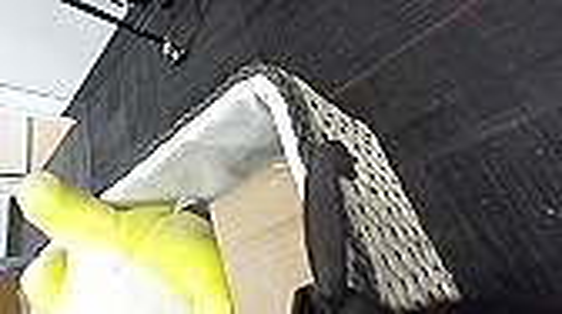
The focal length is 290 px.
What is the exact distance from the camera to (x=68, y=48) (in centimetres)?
152.7

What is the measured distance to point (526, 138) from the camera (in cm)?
48.0

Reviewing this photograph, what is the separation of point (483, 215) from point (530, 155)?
0.400 feet

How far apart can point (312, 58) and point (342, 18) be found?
121 mm

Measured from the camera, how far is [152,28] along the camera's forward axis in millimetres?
1443

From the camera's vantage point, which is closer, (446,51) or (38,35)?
(446,51)

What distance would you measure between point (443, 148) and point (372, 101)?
18.1 cm

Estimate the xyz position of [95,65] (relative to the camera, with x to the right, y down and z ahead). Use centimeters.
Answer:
(-101.3, -54.0, 165.7)

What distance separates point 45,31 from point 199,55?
35.46 inches

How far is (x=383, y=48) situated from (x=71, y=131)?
2.22 meters

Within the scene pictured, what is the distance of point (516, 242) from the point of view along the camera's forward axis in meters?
0.47

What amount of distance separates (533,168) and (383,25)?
1.366 feet

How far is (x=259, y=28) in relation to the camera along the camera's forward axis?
3.076ft

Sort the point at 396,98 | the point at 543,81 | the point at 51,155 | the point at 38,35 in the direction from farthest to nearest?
the point at 51,155, the point at 38,35, the point at 396,98, the point at 543,81

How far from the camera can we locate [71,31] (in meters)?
1.46

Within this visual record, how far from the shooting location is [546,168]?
460 millimetres

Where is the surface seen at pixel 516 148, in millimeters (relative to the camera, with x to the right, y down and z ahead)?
(409, -18, 486)

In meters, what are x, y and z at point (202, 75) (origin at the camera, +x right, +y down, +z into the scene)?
(-0.269, -0.322, 1.112)

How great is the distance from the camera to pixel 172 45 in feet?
3.80

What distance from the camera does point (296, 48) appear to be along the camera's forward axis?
827 millimetres

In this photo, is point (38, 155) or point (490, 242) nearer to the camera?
point (490, 242)

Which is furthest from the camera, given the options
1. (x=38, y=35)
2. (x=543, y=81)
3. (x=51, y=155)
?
(x=51, y=155)

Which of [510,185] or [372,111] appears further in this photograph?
[372,111]
